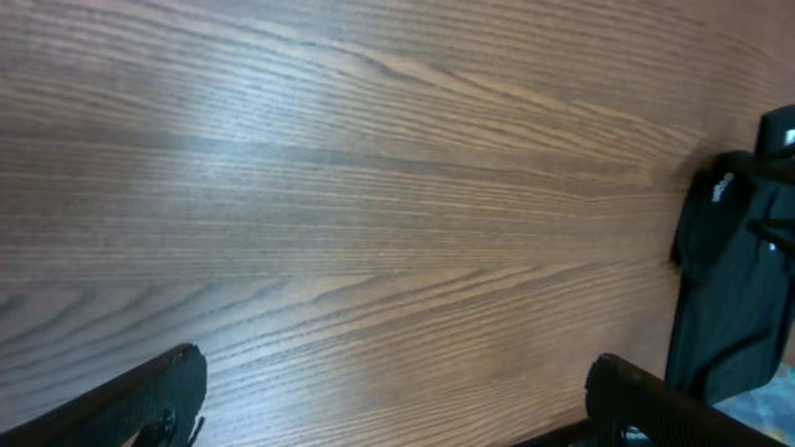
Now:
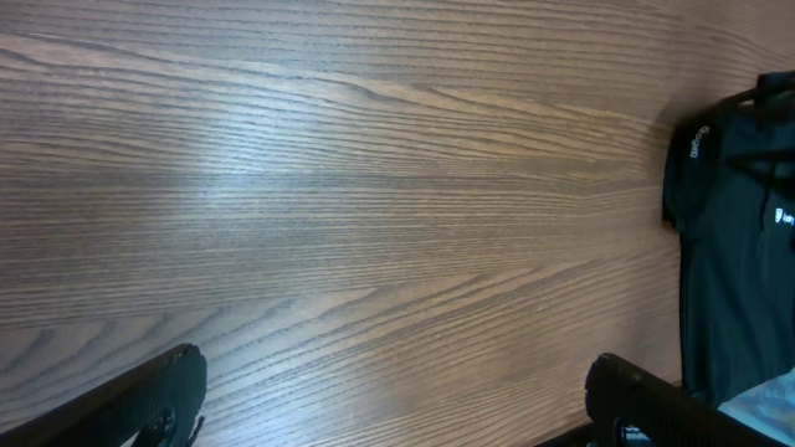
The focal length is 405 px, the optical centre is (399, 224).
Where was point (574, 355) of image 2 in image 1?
[564, 357]
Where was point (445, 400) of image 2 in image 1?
[433, 394]
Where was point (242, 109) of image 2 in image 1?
[249, 73]
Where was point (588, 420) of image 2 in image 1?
[573, 420]
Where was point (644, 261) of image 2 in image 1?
[640, 268]
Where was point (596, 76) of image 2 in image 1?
[615, 75]
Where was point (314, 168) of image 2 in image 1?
[321, 143]
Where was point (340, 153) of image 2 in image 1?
[349, 130]
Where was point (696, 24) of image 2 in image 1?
[717, 31]
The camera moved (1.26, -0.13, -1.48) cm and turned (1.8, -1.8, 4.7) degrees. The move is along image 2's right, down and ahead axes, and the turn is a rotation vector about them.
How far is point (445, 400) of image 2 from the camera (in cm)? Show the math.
In image 1: (433, 394)
Lens distortion: small
Without the rotation = (433, 394) rotated by (-1.8, 1.8, -4.7) degrees = (461, 406)
Shift in x = 461 - 445 = 16 px
Pixels from centre = 461 - 399 = 62 px
Depth = (focal length × move right - pixels from centre × move ahead) / shift = (405 × 1.26 - 62 × (-1.48)) / 16 = (510.3 - (-91.76)) / 16 = 602.06 / 16 = 37.6 cm
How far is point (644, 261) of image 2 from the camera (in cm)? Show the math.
In image 1: (640, 268)
Lens distortion: small
Without the rotation = (640, 268) rotated by (-1.8, 1.8, -4.7) degrees = (662, 261)
Shift in x = 662 - 644 = 18 px
Pixels from centre = 662 - 399 = 263 px
Depth = (focal length × move right - pixels from centre × move ahead) / shift = (405 × 1.26 - 263 × (-1.48)) / 18 = (510.3 - (-389.24)) / 18 = 899.54 / 18 = 50.0 cm
